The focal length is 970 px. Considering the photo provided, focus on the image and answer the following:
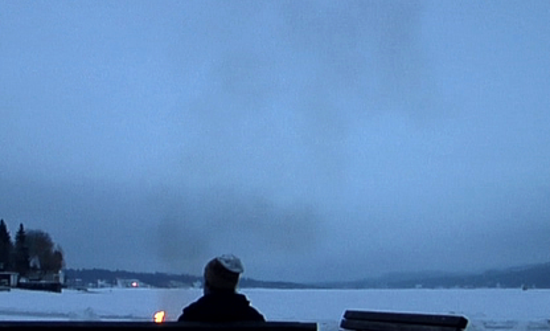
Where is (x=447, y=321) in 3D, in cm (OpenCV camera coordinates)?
(130, 119, 753)

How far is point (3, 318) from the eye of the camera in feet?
83.3

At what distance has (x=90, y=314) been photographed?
86.6 feet

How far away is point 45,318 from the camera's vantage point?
26.7 metres

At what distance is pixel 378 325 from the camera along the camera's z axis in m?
8.35

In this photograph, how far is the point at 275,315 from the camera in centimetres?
3404

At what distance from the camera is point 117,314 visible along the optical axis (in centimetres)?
3002

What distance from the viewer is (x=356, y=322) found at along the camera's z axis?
8.62 metres

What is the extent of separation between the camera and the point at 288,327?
5790mm

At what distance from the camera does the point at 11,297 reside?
5613cm
